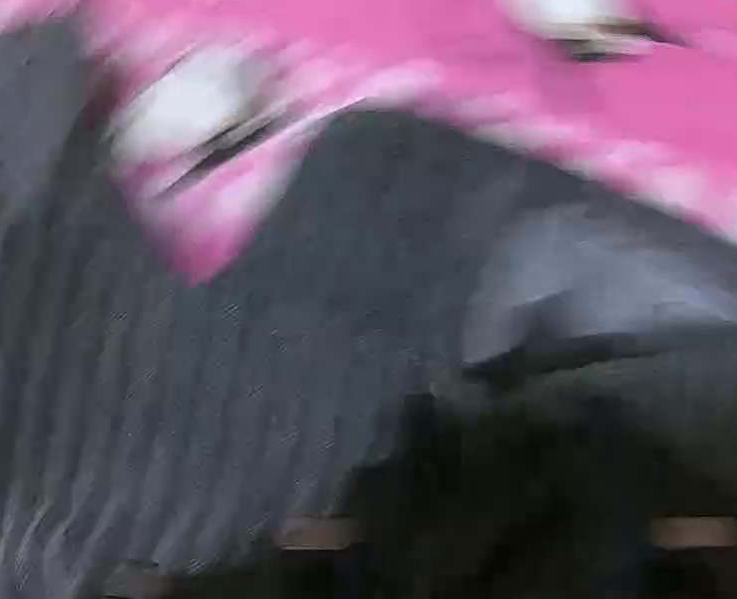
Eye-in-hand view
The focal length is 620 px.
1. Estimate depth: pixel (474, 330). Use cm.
Approximately 12.2 cm
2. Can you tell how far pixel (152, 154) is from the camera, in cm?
Approximately 16.8 cm
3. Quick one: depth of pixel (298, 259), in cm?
Approximately 13.8 cm
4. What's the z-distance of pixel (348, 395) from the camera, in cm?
Approximately 12.4 cm
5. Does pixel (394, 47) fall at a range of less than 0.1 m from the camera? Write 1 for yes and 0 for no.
0
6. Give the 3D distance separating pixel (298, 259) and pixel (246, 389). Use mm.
Approximately 31 mm
